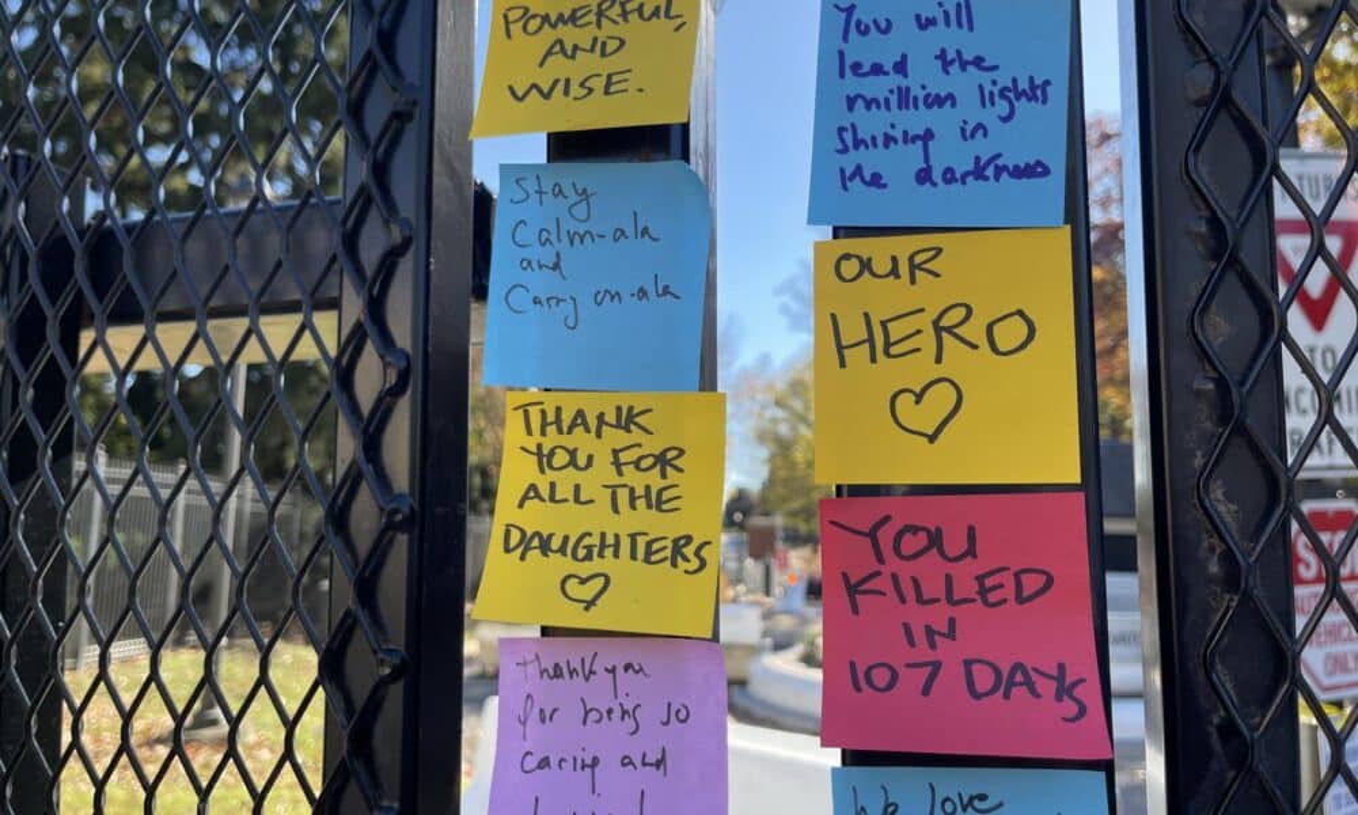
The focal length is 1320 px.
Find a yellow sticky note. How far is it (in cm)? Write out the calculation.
Location: (945, 359)
Endpoints: (818, 361), (1073, 356)
Apparent size = √((1073 - 818)² + (361 - 356)²) = 255 px
Real size ≈ 7.5 cm
Distance from the camera = focal length · real size / apparent size = 1320 · 7.5 / 255 = 38.8 cm
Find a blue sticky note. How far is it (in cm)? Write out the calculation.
Location: (598, 276)
Endpoints: (554, 387), (649, 162)
Apparent size = √((649 - 554)² + (387 - 162)²) = 244 px
Real size ≈ 7.9 cm
Distance from the camera = focal length · real size / apparent size = 1320 · 7.9 / 244 = 42.7 cm
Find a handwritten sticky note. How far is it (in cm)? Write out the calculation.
Location: (962, 626)
Endpoints: (823, 553), (1103, 702)
Apparent size = √((1103 - 823)² + (702 - 553)²) = 317 px
Real size ≈ 9.1 cm
Distance from the camera = focal length · real size / apparent size = 1320 · 9.1 / 317 = 37.9 cm
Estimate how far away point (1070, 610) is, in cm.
37.5
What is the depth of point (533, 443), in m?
0.425
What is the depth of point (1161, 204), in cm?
37.7
